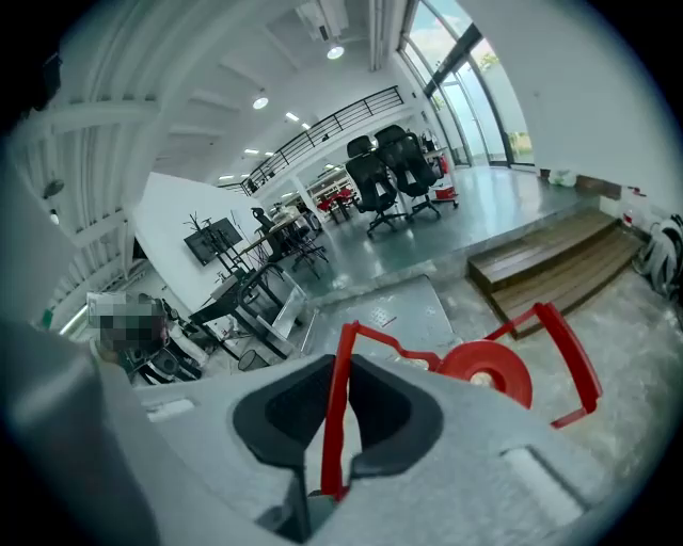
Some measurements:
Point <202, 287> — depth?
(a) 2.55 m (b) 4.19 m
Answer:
a
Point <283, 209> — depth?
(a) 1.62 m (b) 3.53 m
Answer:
b
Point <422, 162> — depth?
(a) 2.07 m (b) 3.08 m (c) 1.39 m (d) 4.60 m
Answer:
c
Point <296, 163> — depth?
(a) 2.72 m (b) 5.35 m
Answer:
b
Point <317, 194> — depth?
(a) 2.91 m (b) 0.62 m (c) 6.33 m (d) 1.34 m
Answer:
c
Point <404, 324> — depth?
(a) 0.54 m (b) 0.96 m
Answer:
b
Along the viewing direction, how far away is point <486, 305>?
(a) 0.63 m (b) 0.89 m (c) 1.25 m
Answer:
b
